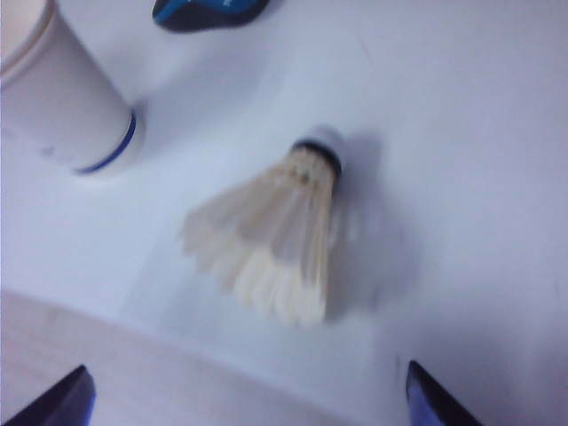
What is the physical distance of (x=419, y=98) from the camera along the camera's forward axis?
20.8 cm

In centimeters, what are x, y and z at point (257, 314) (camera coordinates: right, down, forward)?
(-1.4, 4.7, 18.2)

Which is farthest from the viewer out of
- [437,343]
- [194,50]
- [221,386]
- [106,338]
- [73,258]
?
[194,50]

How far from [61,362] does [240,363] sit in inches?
4.00

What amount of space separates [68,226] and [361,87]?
0.646 feet

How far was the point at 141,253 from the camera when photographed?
0.224 m

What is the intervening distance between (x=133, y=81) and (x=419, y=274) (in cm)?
25.4

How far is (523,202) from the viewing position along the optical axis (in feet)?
0.540

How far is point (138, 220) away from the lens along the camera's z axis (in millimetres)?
236

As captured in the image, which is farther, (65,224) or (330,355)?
(65,224)

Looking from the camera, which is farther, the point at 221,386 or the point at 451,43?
the point at 451,43

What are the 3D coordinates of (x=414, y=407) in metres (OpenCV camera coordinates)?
(0.025, 0.040, 0.082)

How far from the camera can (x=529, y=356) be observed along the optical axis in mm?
140

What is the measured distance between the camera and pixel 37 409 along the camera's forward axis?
7.8cm

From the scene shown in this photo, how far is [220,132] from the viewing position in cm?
24.7

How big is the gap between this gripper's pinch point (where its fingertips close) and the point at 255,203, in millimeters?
71

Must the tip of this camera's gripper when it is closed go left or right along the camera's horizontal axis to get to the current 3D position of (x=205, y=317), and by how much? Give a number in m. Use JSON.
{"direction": "left", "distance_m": 0.031}

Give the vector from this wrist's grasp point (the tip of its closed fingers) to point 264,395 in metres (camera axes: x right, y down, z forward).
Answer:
(-0.001, 0.039, 0.071)

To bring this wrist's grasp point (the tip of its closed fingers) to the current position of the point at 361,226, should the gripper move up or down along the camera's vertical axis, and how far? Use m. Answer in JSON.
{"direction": "up", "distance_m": 0.030}

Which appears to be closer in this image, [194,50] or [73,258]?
[73,258]

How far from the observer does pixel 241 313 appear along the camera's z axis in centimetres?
18.6

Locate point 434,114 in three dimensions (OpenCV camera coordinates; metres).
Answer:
(0.072, -0.048, 0.200)

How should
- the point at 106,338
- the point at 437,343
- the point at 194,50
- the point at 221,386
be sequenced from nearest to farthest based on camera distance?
the point at 437,343 < the point at 221,386 < the point at 106,338 < the point at 194,50

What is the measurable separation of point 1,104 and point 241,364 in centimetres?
16.6

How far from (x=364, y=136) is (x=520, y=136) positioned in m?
0.070

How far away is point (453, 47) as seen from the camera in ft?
0.704

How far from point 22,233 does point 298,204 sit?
0.685ft
